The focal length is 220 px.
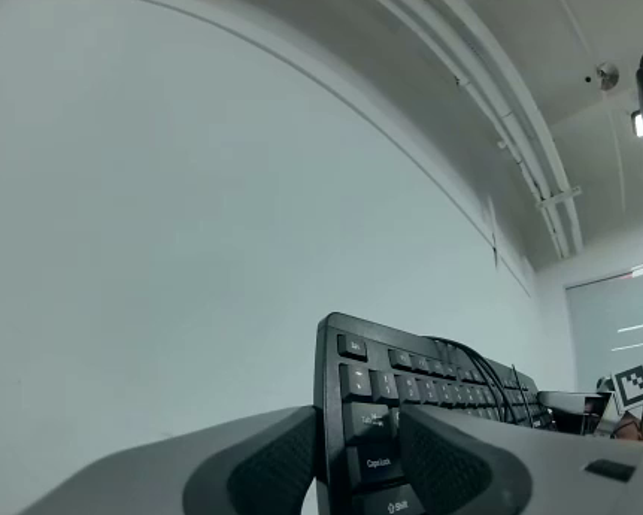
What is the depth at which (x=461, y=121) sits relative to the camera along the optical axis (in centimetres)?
164.8

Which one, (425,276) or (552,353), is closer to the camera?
(425,276)

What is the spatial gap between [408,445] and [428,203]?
3.191 feet

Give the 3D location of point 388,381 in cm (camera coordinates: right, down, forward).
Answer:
(3.5, 6.7, 10.6)

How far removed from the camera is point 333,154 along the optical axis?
2.237ft

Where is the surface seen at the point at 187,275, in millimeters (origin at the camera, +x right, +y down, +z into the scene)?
(-238, 26, 382)

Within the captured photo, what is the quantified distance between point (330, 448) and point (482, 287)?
116.1cm

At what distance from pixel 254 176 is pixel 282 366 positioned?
0.414m

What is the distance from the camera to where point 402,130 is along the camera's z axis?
1.030 m

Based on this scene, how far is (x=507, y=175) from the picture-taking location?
181.6cm

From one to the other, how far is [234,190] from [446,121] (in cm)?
203.5

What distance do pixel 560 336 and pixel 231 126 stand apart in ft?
9.393

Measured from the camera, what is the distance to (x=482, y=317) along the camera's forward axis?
33.27 inches

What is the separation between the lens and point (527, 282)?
1546mm

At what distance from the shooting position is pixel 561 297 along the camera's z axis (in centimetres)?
151.7

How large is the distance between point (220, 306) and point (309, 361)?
201 millimetres

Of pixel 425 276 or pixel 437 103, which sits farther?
pixel 437 103

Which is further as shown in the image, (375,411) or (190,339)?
(190,339)

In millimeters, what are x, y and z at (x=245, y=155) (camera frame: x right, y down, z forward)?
(-183, -241, 525)

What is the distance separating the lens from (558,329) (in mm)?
1400

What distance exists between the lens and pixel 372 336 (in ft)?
0.398

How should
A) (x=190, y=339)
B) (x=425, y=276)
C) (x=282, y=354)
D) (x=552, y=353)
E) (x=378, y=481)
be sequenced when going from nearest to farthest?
1. (x=378, y=481)
2. (x=190, y=339)
3. (x=282, y=354)
4. (x=425, y=276)
5. (x=552, y=353)

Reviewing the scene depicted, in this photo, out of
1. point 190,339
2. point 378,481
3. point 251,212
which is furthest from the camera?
point 251,212
